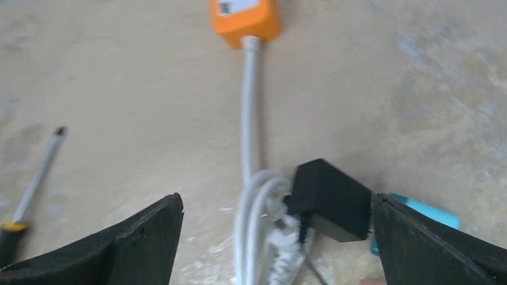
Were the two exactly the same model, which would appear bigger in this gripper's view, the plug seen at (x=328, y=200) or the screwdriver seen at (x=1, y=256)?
The plug.
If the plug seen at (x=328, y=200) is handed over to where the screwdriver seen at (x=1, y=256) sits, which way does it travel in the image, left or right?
Left.
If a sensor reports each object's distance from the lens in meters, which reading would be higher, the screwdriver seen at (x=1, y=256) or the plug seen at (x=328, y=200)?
The screwdriver.
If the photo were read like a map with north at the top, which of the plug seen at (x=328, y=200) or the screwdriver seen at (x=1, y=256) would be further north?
The plug.
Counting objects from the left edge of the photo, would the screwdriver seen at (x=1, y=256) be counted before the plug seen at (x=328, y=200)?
Yes.
